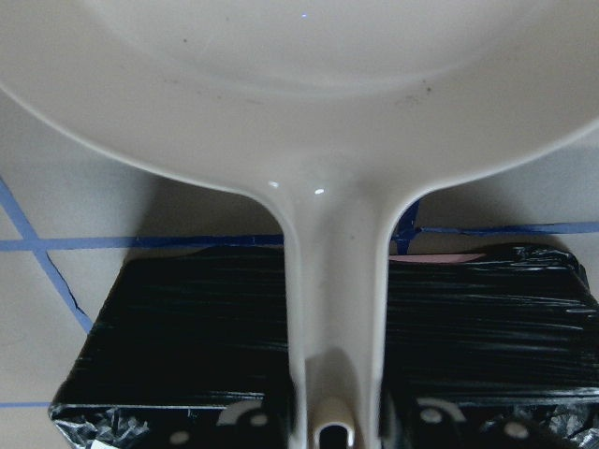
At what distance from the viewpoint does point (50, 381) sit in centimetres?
39.8

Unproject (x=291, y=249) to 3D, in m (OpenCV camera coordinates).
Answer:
(-0.003, 0.008, 0.144)

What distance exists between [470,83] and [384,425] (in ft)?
0.421

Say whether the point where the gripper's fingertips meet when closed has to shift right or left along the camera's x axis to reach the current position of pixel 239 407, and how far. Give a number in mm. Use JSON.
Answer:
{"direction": "left", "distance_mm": 29}

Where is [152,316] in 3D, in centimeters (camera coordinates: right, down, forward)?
(-8.5, 5.2, 24.7)

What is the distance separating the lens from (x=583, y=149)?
0.236 metres

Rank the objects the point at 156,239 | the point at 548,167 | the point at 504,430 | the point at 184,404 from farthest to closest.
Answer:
the point at 156,239, the point at 548,167, the point at 184,404, the point at 504,430

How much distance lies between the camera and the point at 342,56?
17.3cm

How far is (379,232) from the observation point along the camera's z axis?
0.140 metres

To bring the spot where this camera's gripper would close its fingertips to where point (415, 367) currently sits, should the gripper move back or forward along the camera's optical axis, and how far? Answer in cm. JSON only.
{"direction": "forward", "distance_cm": 6.3}

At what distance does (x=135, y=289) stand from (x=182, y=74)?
145mm

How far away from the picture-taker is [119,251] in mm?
280

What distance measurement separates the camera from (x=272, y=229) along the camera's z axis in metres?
0.270

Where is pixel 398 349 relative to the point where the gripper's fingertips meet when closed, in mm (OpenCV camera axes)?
(40, 8, 71)

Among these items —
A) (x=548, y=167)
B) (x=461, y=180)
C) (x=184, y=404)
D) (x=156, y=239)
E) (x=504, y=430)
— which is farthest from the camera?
(x=156, y=239)

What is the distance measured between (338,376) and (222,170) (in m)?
0.083

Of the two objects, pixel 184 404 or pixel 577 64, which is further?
pixel 184 404

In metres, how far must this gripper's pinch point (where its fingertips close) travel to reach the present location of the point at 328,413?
0.012

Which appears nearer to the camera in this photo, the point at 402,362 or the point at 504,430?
the point at 504,430

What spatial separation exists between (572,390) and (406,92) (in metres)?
0.167

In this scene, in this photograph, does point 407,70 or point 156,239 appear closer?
point 407,70

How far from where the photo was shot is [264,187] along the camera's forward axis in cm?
14.1

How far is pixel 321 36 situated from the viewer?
17.0 cm

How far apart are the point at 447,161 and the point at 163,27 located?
117mm

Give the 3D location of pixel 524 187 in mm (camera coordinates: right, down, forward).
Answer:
(130, -22, 253)

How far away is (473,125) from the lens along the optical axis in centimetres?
15.2

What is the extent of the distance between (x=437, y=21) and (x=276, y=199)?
9.6cm
